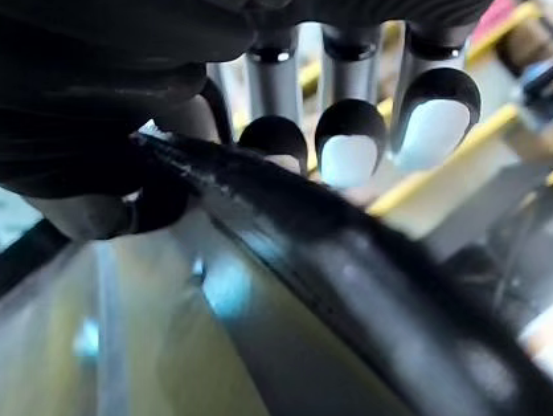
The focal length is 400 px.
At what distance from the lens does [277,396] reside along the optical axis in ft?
0.209

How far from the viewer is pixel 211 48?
63mm

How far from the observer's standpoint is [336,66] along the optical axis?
12.4 cm

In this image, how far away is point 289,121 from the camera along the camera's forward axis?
13.1 cm

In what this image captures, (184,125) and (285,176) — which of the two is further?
(184,125)

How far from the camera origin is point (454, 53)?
0.107 meters

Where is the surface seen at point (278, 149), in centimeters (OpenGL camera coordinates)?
(0.1, 1.9, -12.4)

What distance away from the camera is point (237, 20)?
62mm

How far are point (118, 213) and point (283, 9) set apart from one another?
0.059 metres

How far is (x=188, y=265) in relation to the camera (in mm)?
88

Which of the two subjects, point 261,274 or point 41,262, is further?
point 41,262

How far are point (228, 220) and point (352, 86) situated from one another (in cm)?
7.6

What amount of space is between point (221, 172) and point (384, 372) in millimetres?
43

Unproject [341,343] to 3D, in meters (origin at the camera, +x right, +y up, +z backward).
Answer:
(0.009, -0.019, -0.056)

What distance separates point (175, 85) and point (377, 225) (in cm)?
4.0

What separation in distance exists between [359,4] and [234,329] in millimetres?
69

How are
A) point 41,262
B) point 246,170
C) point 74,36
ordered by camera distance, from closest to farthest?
point 74,36 → point 246,170 → point 41,262

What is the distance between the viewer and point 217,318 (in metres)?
0.078

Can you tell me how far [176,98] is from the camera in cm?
7.0

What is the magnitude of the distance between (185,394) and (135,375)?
0.021m

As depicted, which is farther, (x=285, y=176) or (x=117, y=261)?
(x=117, y=261)

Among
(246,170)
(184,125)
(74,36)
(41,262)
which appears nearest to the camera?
(74,36)

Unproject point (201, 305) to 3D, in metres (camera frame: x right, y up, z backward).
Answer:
(-0.015, -0.020, -0.083)
